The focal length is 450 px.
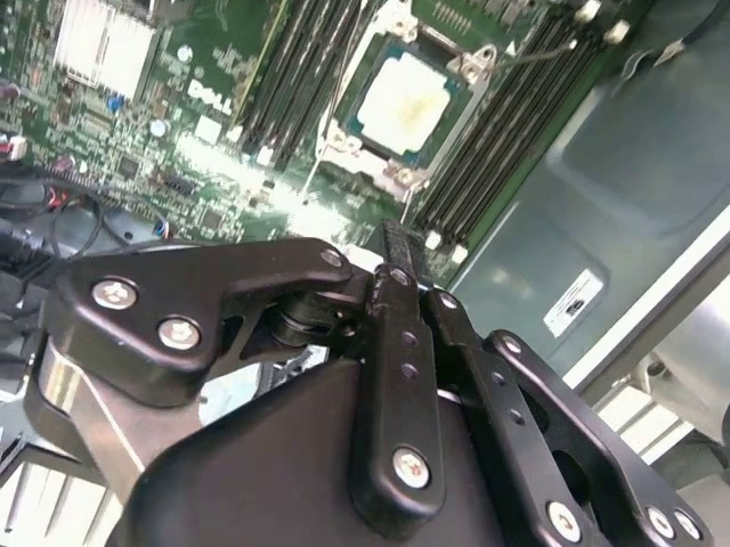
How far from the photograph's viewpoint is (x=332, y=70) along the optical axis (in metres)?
0.258

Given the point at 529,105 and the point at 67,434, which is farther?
the point at 529,105

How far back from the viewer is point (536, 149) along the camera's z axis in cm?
28.0

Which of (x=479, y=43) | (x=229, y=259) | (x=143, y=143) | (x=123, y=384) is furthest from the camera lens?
(x=143, y=143)

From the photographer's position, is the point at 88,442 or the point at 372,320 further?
the point at 372,320

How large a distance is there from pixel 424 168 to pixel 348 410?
226 millimetres

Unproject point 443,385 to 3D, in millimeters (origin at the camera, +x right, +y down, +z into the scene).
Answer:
(18, 26, 102)

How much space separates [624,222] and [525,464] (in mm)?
158

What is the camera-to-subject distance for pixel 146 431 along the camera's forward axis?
6.4 cm

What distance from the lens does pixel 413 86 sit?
10.04 inches

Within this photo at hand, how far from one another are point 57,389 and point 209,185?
9.30 inches

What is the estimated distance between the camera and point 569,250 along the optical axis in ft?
0.723

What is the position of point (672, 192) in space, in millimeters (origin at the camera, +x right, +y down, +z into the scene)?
(124, -32, 179)

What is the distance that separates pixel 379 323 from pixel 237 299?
0.095 feet

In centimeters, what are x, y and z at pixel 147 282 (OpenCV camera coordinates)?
(-3.6, 0.2, 7.5)

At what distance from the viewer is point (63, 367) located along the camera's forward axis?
0.223 feet

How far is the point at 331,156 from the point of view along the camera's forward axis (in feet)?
0.914

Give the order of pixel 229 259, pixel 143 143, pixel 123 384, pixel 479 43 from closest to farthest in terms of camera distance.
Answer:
pixel 123 384 → pixel 229 259 → pixel 479 43 → pixel 143 143

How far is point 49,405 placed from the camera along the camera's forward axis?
7.4 cm

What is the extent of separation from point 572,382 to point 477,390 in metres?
0.102

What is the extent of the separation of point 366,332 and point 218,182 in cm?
22.3

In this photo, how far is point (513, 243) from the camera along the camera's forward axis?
0.272 m

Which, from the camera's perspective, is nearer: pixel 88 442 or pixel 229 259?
pixel 88 442
